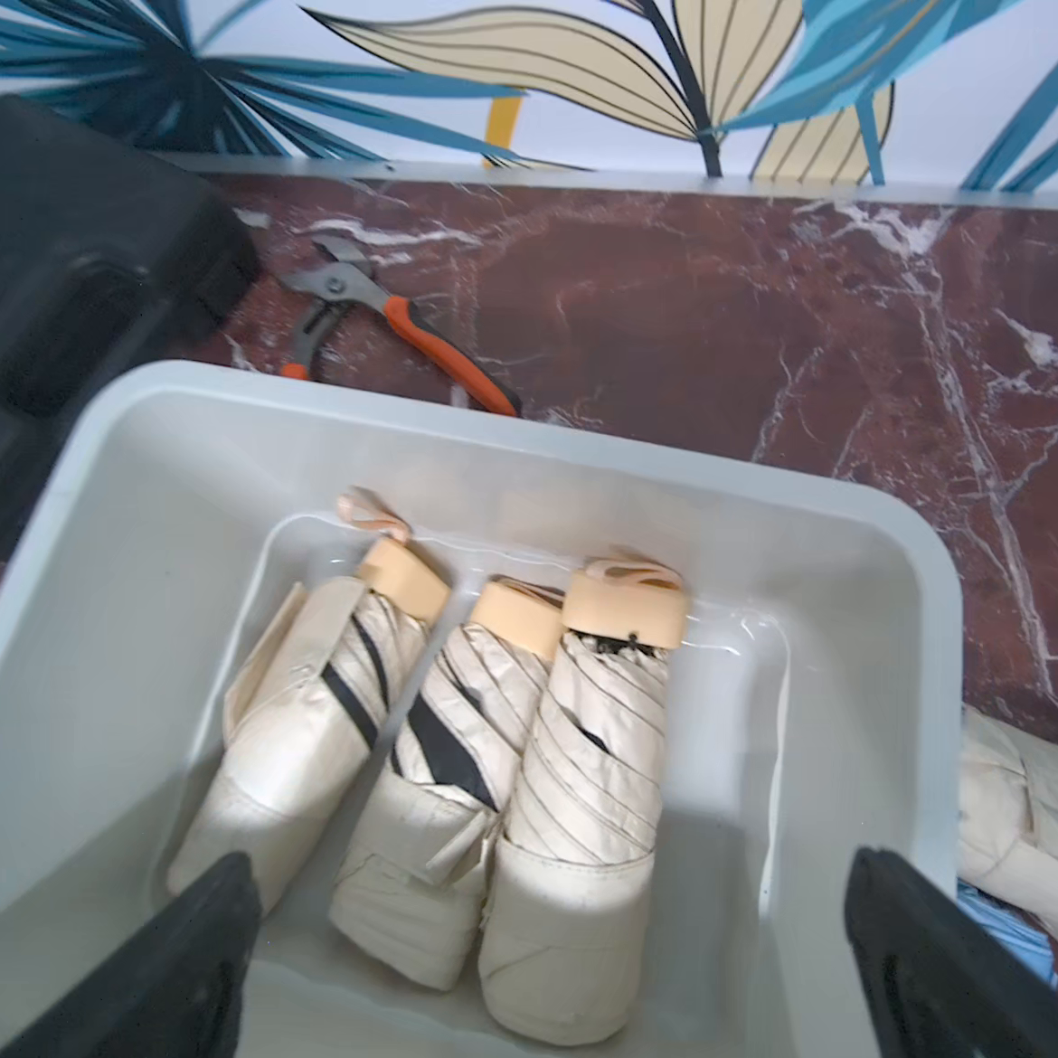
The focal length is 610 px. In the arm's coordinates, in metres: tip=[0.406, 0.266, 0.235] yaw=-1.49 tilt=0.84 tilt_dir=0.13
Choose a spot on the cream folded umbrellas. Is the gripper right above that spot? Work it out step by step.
Cream folded umbrellas: pixel (584, 750)
Going straight down, the gripper lands at: (580, 827)
Offset right in the image ≈ 0.002 m
Offset up in the image ≈ 0.027 m
Image right, in the arm's axes = (cos(yaw), sin(yaw)) = (cos(-1.49), sin(-1.49)) = (0.081, -0.997)
Image up, in the arm's axes = (-sin(yaw), cos(yaw)) = (0.997, 0.081)
Move = offset right · image right + offset up · image up = 0.002 · (0.081, -0.997) + 0.027 · (0.997, 0.081) = (0.027, 0.000) m
New position = tip + move = (0.406, 0.266) + (0.027, 0.000) = (0.433, 0.266) m
Length of the move = √(0.027² + 0.000²) = 0.027 m
Lined up (within 0.02 m)? 0.027 ≥ 0.02, so no
